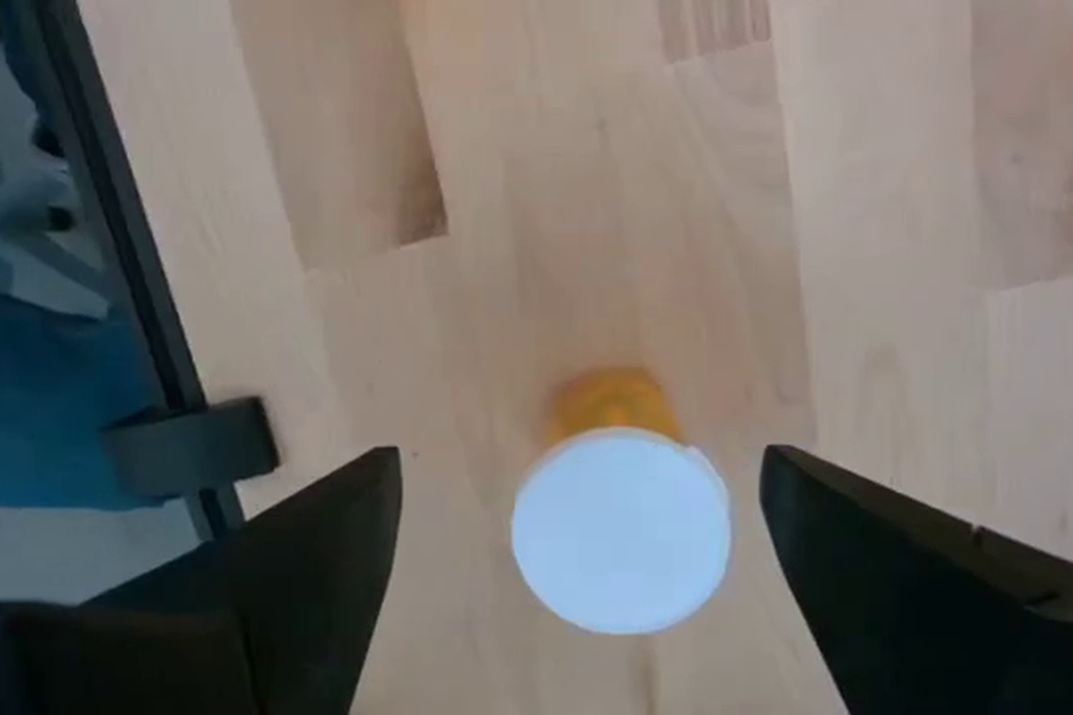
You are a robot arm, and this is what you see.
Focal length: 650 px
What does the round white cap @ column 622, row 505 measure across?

Probably around 45 mm.

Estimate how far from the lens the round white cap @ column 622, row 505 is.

Around 132 mm.

